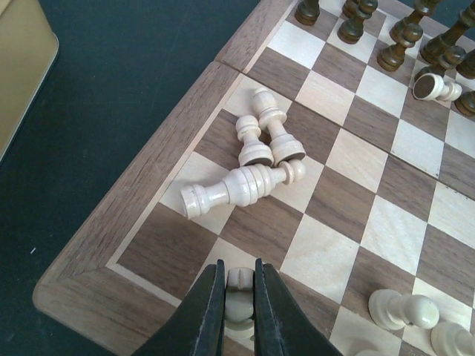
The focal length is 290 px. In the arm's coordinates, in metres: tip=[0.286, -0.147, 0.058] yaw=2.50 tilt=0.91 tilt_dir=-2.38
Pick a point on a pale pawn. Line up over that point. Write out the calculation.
Pale pawn: at (393, 311)
Spot straight below the gripper: (240, 280)
Error right in the image ~ 0.065 m
Error up in the image ~ -0.009 m
Image right, in the arm's axes = (cos(yaw), sin(yaw)) = (cos(2.50), sin(2.50)) = (-0.801, 0.598)
Image up, in the arm's axes = (-sin(yaw), cos(yaw)) = (-0.598, -0.801)
Move = error right * image right + error up * image up = 0.065 * (-0.801, 0.598) + (-0.009) * (-0.598, -0.801) = (-0.047, 0.046) m
Target = tip + move = (0.286, -0.147) + (-0.047, 0.046) = (0.239, -0.101) m
Distance to move = sqrt((-0.047)**2 + 0.046**2) = 0.066 m
Lined up to begin with (within 0.02 m)? 0.066 >= 0.02, so no
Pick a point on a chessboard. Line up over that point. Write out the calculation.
Chessboard: at (378, 215)
Spot straight below the gripper: (240, 280)
Error right in the image ~ 0.076 m
Error up in the image ~ 0.035 m
Image right, in the arm's axes = (cos(yaw), sin(yaw)) = (cos(2.50), sin(2.50)) = (-0.801, 0.598)
Image up, in the arm's axes = (-sin(yaw), cos(yaw)) = (-0.598, -0.801)
Move = error right * image right + error up * image up = 0.076 * (-0.801, 0.598) + 0.035 * (-0.598, -0.801) = (-0.082, 0.017) m
Target = tip + move = (0.286, -0.147) + (-0.082, 0.017) = (0.204, -0.130) m
Distance to move = sqrt((-0.082)**2 + 0.017**2) = 0.084 m
Lined up to begin with (within 0.02 m)? 0.084 >= 0.02, so no
